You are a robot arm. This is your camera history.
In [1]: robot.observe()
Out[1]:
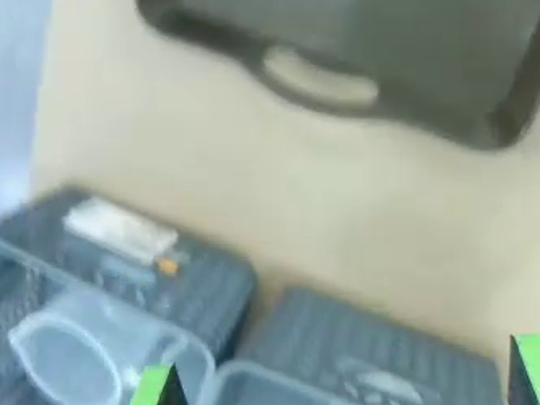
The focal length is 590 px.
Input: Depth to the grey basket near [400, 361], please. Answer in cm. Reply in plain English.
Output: The photo places the grey basket near [400, 361] at a depth of 42.6 centimeters.
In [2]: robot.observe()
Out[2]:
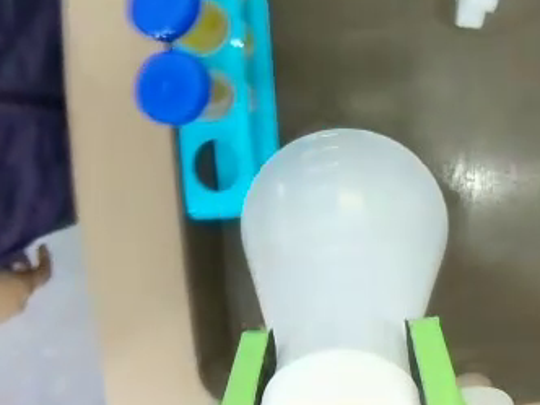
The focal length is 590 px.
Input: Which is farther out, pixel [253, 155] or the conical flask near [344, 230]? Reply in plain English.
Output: In terms of distance to the camera, between pixel [253, 155] and the conical flask near [344, 230] the larger belongs to pixel [253, 155].
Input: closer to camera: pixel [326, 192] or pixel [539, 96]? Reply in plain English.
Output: Comparing pixel [326, 192] and pixel [539, 96], the smaller distance from the camera belongs to pixel [326, 192].
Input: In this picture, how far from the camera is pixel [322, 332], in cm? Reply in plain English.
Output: Measured from the camera, pixel [322, 332] is 13.7 centimeters away.
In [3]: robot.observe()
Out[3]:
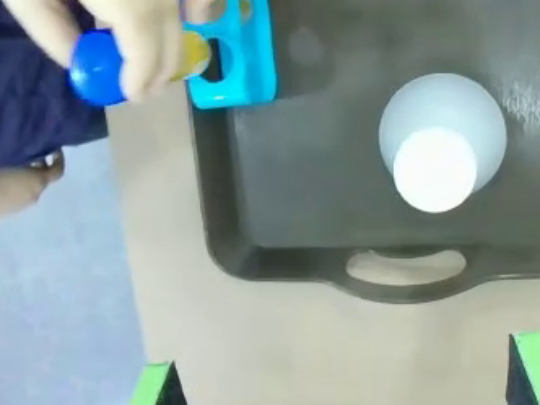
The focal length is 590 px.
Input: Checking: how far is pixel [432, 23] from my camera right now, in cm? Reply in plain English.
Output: The camera depth at pixel [432, 23] is 37.3 centimeters.
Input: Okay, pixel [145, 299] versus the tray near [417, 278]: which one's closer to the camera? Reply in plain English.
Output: Weighing pixel [145, 299] against the tray near [417, 278] for camera distance, the nearer is the tray near [417, 278].
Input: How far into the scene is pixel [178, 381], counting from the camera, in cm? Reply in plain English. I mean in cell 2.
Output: Judging by eye, pixel [178, 381] is 40.6 centimeters from the camera.
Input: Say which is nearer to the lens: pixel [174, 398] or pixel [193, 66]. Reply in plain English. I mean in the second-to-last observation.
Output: Of pixel [174, 398] and pixel [193, 66], the lower depth value goes to pixel [193, 66].
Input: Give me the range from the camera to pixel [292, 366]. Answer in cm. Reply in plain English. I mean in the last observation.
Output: The camera's distance to pixel [292, 366] comes out to 47.0 centimeters.
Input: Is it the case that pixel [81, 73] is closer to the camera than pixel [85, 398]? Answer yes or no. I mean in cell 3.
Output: Yes.
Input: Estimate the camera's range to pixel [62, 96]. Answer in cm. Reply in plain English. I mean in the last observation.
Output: The camera sees pixel [62, 96] at a depth of 55.3 centimeters.
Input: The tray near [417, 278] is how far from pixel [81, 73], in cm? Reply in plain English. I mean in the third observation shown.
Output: The direct distance between pixel [81, 73] and the tray near [417, 278] works out to 27.9 centimeters.
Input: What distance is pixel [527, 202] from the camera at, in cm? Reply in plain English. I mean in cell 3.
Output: The camera is separated from pixel [527, 202] by 38.0 centimeters.
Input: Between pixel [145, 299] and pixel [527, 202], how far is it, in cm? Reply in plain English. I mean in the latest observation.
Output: Measured point to point, pixel [527, 202] and pixel [145, 299] are 32.0 centimeters apart.
